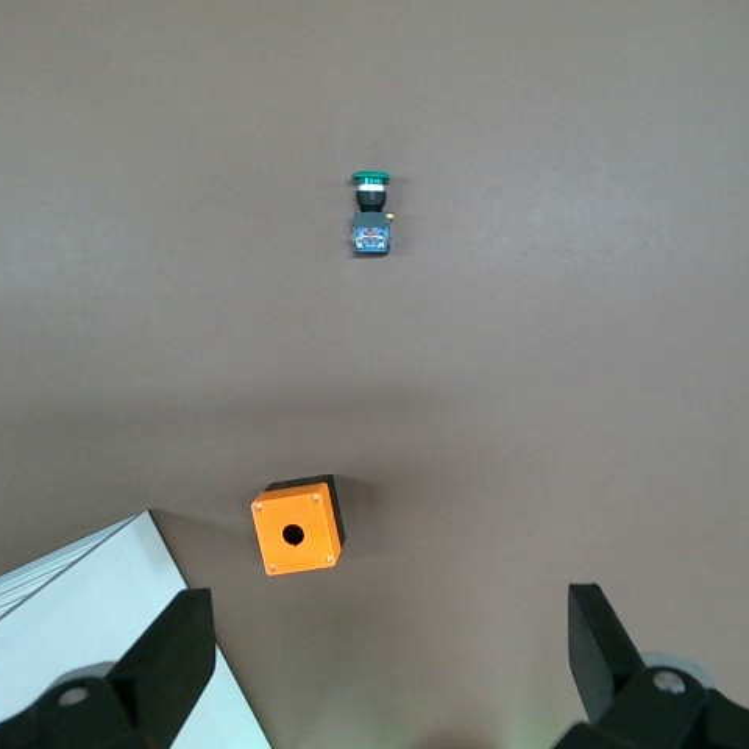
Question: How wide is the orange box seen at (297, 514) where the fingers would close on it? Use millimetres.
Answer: Roughly 83 mm.

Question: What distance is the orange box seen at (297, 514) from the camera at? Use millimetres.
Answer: Roughly 596 mm.

